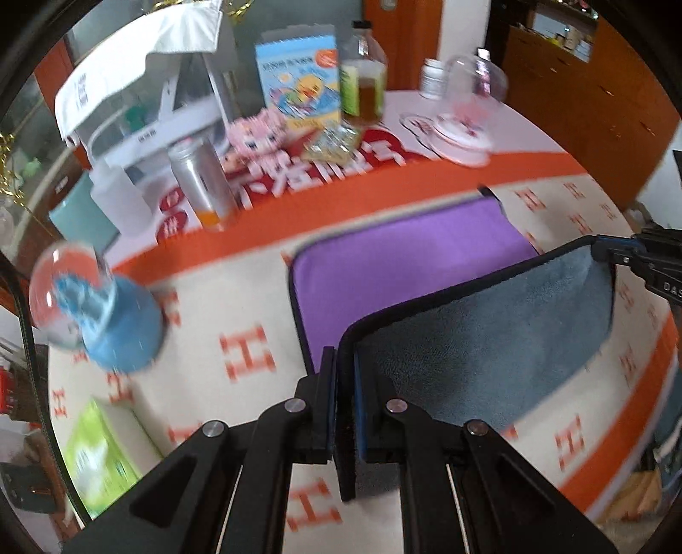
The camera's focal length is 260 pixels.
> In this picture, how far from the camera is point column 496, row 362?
15.2 centimetres
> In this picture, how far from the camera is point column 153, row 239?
30.0 centimetres
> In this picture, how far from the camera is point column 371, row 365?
10.1 centimetres
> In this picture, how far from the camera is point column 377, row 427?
7.2 centimetres
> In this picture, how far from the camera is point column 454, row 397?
14.6 centimetres
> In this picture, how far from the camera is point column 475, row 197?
30.3 centimetres
